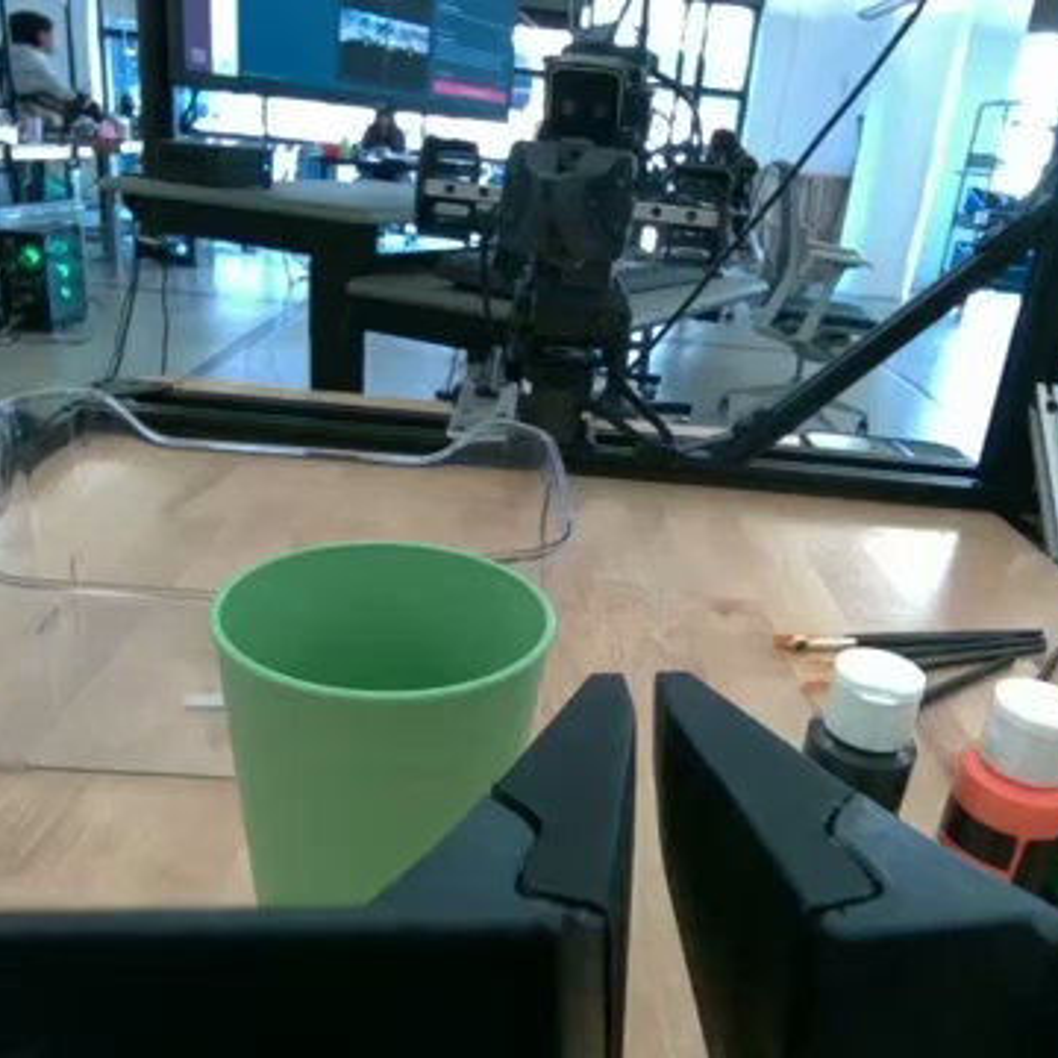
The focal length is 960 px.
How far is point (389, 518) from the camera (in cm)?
62.9
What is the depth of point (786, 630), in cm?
53.1
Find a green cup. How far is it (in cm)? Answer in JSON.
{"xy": [383, 636], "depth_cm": 27.6}
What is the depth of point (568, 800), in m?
0.07
